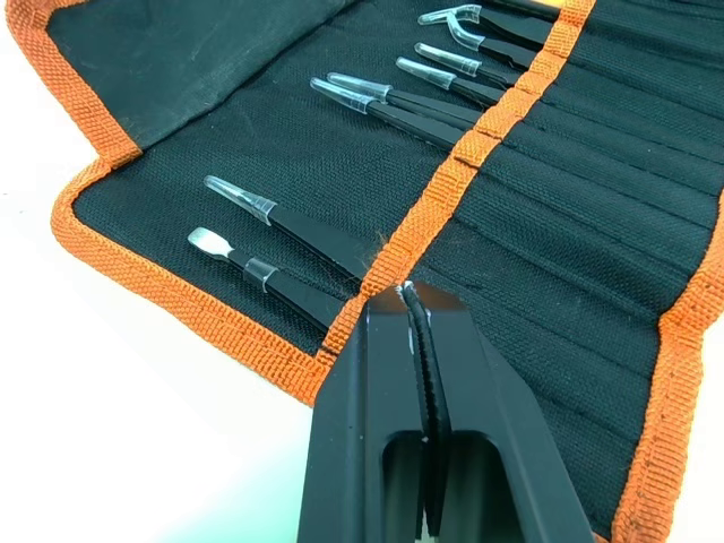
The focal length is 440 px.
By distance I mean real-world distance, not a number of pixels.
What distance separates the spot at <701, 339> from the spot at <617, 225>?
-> 3.3 centimetres.
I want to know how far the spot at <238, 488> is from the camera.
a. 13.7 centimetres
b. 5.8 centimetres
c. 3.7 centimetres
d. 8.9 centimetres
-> d.
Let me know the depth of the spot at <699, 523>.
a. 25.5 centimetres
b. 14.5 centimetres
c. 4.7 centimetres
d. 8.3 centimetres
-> d.
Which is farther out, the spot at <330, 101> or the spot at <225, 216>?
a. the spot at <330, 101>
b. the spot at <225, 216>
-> a.
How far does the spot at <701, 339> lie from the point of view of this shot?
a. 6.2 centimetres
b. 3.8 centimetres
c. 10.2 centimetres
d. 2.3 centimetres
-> c.
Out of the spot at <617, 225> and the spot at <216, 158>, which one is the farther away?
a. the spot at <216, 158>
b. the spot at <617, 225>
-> a.
